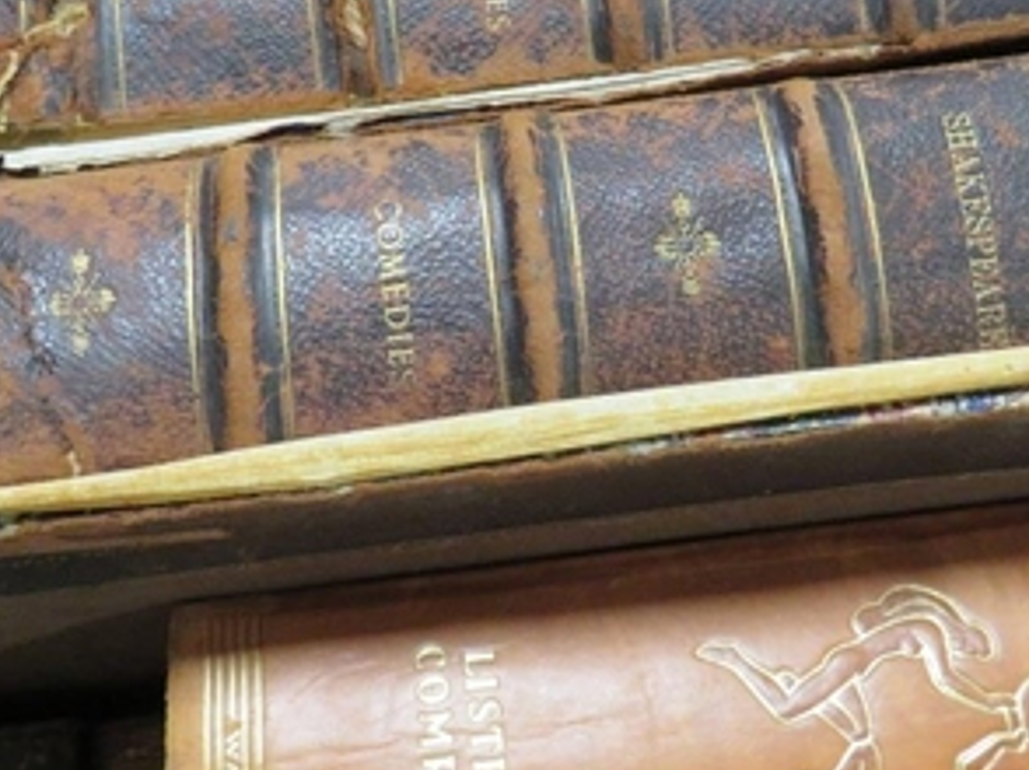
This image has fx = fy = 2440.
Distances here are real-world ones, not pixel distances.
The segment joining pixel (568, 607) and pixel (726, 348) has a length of 6.1 cm.
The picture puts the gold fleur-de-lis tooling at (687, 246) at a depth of 47.1 cm.
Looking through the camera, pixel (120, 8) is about 50.2 cm away.
